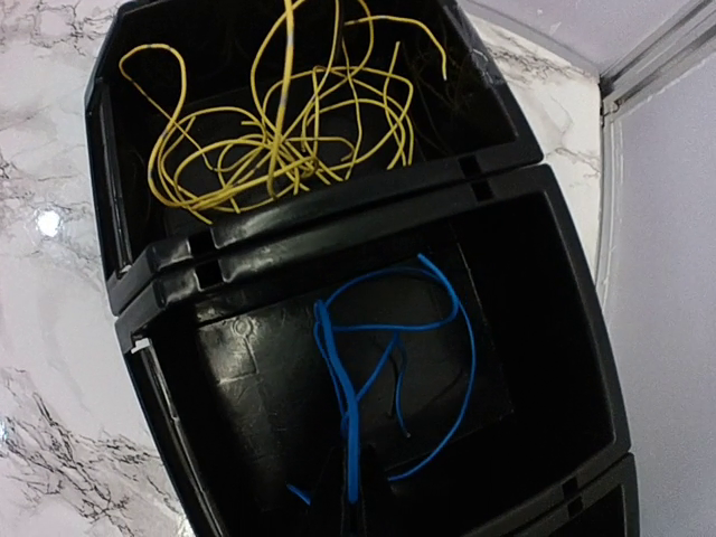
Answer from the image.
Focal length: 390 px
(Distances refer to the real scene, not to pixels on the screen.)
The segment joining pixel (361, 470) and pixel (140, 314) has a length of 0.087 metres.
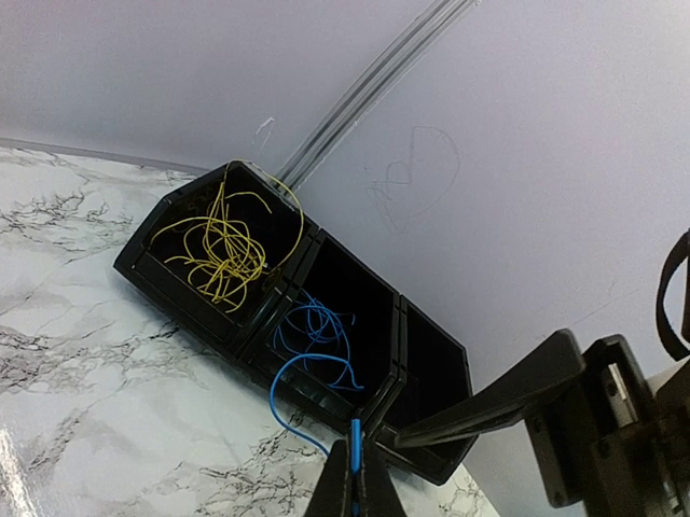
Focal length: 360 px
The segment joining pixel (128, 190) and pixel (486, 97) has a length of 0.464 metres.
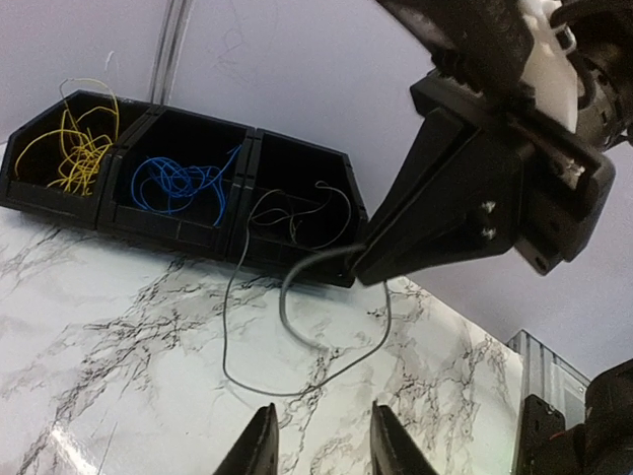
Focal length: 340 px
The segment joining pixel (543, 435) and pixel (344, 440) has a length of 0.234 metres.
